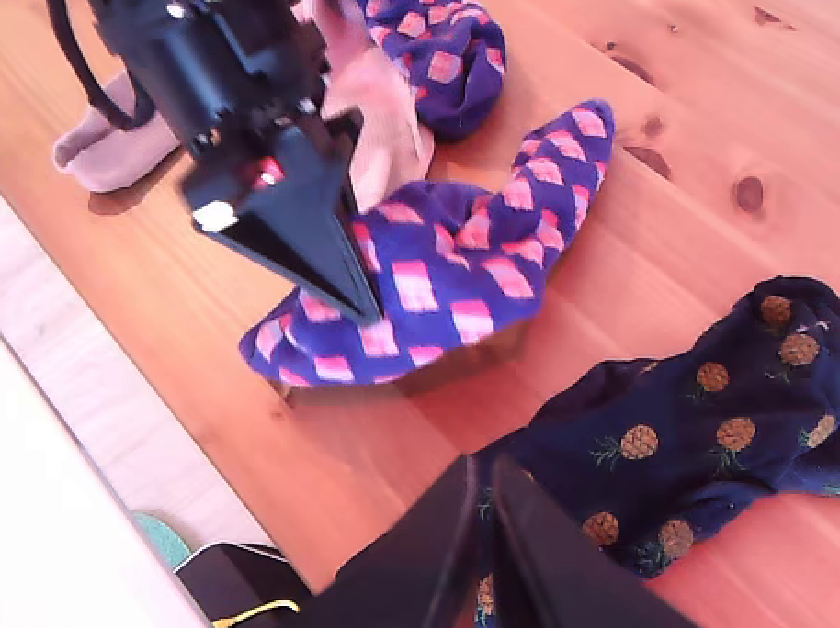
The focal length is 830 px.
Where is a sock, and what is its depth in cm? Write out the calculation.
Location: (460, 256)
Opposite edges: (405, 186), (477, 341)
Apparent span = √((477 − 405)² + (341 − 186)²) = 171 px
Real span ≈ 7.5 cm
Distance from the camera = focal length × real span ÷ apparent span = 830 × 7.5 ÷ 171 = 36.4 cm
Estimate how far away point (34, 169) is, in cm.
48.8
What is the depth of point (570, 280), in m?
0.42
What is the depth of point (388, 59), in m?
0.47
